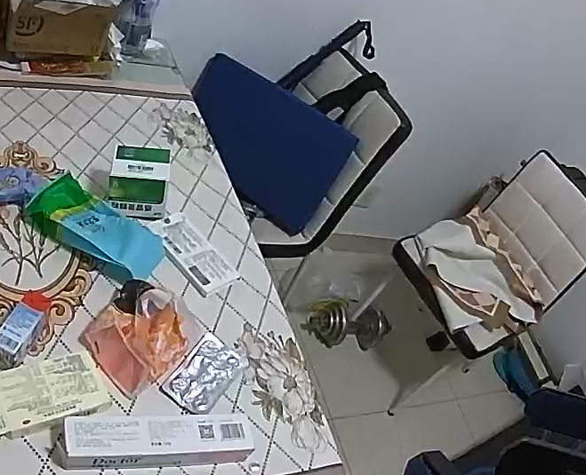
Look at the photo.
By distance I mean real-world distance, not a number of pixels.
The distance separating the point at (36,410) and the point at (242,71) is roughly 92.5 centimeters.
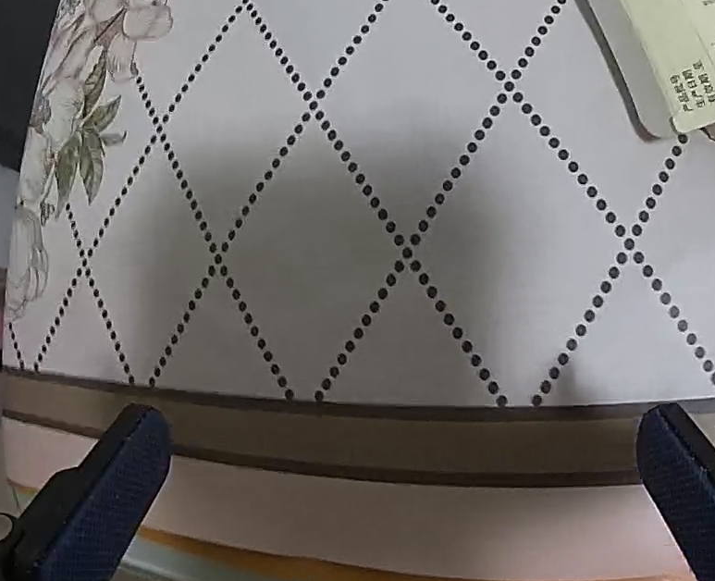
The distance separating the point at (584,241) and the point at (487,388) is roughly 4.5 centimeters.
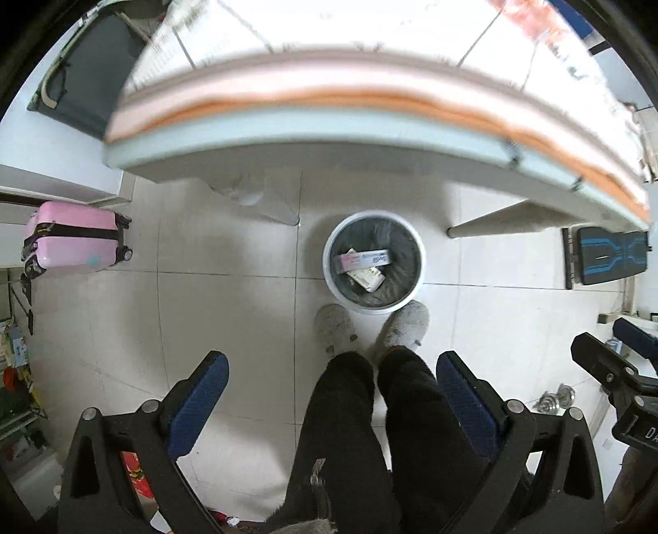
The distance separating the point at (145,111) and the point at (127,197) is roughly 93.9 centimeters.
